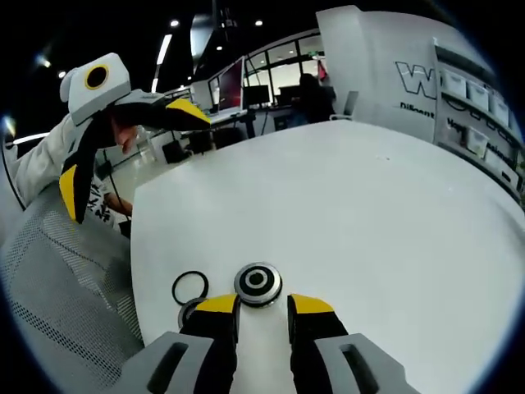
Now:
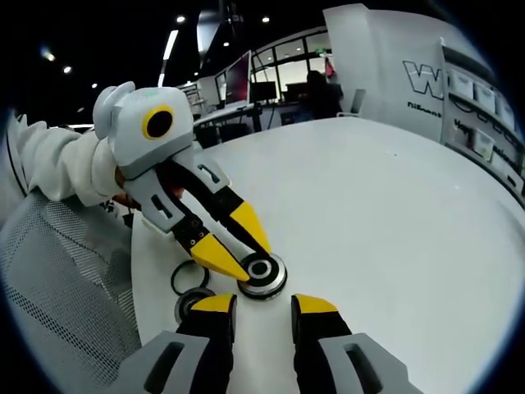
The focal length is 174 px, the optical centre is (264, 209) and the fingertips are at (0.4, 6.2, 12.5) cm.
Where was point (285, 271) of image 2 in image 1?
[280, 280]
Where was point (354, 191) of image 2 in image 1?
[347, 198]
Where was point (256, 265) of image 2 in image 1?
[253, 275]
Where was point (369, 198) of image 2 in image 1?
[362, 204]
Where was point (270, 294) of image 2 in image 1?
[267, 302]
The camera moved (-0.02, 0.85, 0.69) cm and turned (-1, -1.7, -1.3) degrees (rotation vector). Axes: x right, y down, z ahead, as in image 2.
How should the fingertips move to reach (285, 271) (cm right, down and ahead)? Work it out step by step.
Match in image 1: (280, 280)
Lens distortion: small
Without the rotation = (280, 280) rotated by (1, 1.7, 1.3) degrees = (284, 277)
Parallax in y = 277 - 271 = 6 px, too small to triangulate
Depth ≈ 13.9 cm
Right of the camera ≈ 1.8 cm
Down from the camera ≈ 5.2 cm
From the fingertips = (right, down, depth) - fingertips = (1.8, 5.2, 13.9) - (0.4, 6.2, 12.5) = (1.4, -1.0, 1.4) cm
If I closed now, would that point be between the fingertips? maybe
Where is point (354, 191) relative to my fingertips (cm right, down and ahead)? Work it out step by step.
Match in image 1: (347, 198)
Lens distortion: small
Without the rotation = (347, 198) rotated by (1, 1.7, 1.3) degrees = (354, 197)
Parallax in y = 197 - 191 = 6 px, too small to triangulate
Depth ≈ 24.3 cm
Right of the camera ≈ 14.0 cm
Down from the camera ≈ -2.7 cm
From the fingertips = (right, down, depth) - fingertips = (14.0, -2.7, 24.3) - (0.4, 6.2, 12.5) = (13.6, -8.9, 11.8) cm
If I closed now, would that point be between the fingertips? no
